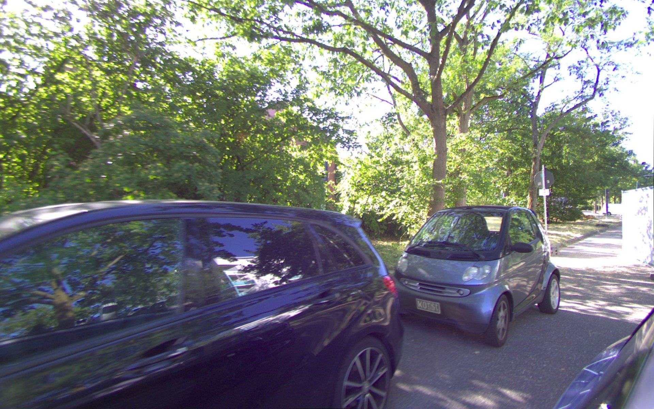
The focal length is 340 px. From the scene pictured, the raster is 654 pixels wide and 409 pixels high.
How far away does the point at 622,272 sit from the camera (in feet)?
25.3

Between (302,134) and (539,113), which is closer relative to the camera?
(302,134)

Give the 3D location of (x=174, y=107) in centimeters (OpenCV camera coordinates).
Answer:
(-190, -115, 435)

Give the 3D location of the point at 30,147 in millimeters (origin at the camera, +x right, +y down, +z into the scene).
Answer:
(-5295, -925, 6137)

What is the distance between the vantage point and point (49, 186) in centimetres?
368

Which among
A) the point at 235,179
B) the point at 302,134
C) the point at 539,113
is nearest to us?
the point at 302,134

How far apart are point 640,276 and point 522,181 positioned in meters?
20.2

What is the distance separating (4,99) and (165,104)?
15.6 ft

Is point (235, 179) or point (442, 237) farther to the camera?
point (235, 179)

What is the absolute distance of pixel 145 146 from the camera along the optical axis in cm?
421

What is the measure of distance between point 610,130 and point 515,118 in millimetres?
10832

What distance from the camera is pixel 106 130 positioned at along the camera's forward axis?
4.69m

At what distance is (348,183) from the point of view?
970cm

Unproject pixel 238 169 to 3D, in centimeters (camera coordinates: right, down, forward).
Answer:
(-193, -68, 774)

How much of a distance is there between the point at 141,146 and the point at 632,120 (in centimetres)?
3901

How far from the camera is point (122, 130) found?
4413mm

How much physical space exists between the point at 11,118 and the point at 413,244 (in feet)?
28.2

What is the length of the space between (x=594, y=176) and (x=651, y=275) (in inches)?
876

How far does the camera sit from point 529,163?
2474 centimetres

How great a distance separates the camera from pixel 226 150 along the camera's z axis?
7.11 m

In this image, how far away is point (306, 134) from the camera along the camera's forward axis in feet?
21.5

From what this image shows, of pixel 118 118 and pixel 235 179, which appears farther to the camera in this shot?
pixel 235 179

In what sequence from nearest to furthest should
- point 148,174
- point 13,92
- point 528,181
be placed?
point 148,174 → point 13,92 → point 528,181
